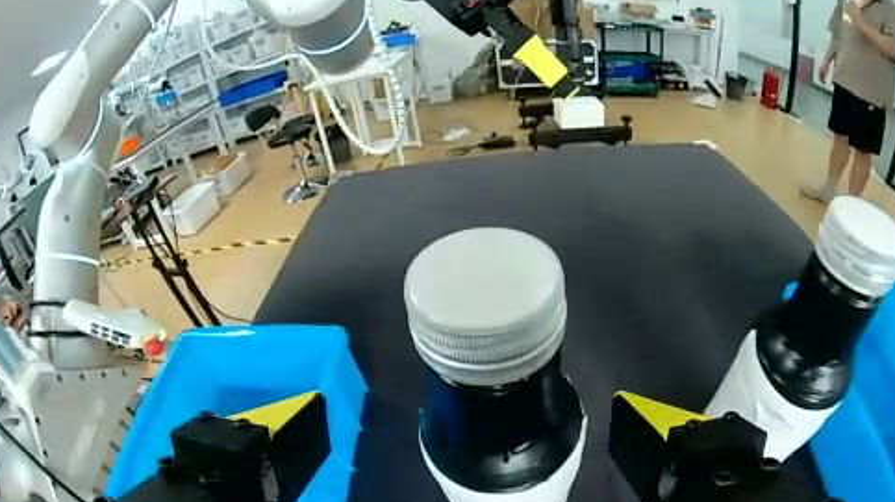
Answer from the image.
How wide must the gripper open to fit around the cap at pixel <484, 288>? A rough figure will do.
4 cm
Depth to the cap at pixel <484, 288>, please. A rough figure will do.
9 cm
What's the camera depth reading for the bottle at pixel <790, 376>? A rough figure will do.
12 cm
